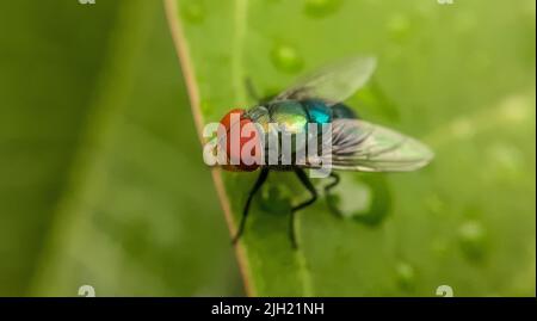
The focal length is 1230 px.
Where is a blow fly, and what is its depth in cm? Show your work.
Position in the image: (298, 122)
Edge pixels: (215, 148), (425, 146)
Size in pixels = sqrt((425 - 215)^2 + (148 - 146)^2) = 210 px
Actual size ≈ 1.2 cm
Depth = focal length * actual size / size in pixels = 1230 * 1.2 / 210 = 7.0 cm
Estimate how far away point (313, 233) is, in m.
0.065
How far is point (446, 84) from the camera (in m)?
0.061
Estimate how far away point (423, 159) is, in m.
0.062
